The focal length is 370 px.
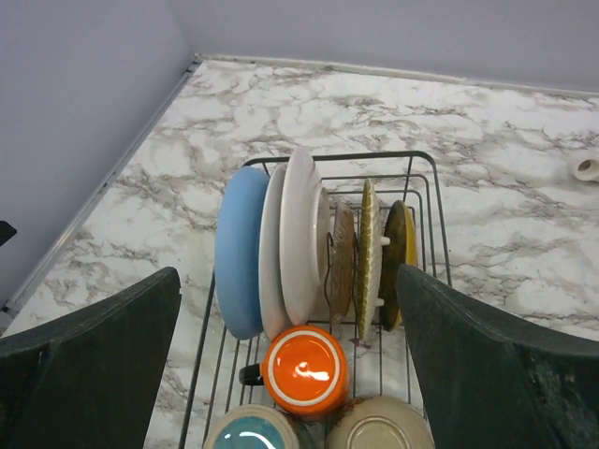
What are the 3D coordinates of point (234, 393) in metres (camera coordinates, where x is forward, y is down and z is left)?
(0.456, 0.208, 0.084)

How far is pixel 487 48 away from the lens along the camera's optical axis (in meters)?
0.613

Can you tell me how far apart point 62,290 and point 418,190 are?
584 mm

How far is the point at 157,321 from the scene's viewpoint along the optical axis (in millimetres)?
124

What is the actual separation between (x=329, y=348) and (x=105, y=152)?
0.627 meters

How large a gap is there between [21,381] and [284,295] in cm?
27.6

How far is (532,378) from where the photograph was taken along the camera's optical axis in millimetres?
61

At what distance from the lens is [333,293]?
380 mm

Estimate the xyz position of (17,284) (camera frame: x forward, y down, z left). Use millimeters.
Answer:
(632, 102, 496)

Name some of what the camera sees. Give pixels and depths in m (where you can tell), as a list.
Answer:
- small yellow dark-rimmed plate (401,247): 0.365 m
- rack (423,159)
- orange mug (304,369): 0.352 m

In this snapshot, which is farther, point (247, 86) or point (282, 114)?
point (247, 86)

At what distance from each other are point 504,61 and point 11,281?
924 mm

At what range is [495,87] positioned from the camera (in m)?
0.637

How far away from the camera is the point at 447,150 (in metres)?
0.587

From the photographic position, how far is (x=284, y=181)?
334mm

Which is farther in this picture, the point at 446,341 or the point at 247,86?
the point at 247,86

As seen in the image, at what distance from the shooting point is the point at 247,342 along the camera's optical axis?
486 mm

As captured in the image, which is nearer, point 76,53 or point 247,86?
point 76,53
